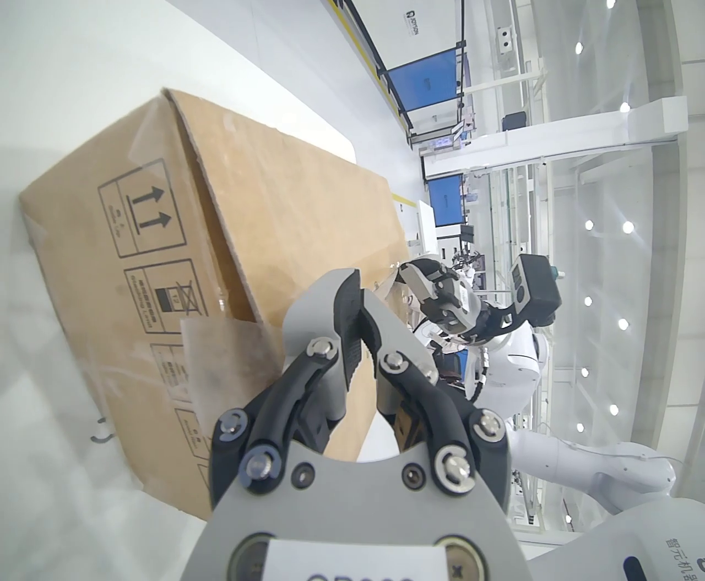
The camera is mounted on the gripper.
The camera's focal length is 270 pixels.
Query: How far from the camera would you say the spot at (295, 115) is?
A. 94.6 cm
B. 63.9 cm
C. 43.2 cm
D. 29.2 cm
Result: C
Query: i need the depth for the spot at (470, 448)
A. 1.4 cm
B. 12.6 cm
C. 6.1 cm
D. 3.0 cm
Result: C
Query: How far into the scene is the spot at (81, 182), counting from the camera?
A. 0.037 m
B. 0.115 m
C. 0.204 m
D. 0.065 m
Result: B
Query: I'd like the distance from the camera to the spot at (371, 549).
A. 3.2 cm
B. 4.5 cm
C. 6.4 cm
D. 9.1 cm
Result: B
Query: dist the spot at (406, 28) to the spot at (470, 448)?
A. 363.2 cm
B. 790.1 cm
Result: A
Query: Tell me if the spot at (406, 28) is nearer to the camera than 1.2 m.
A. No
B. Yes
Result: A
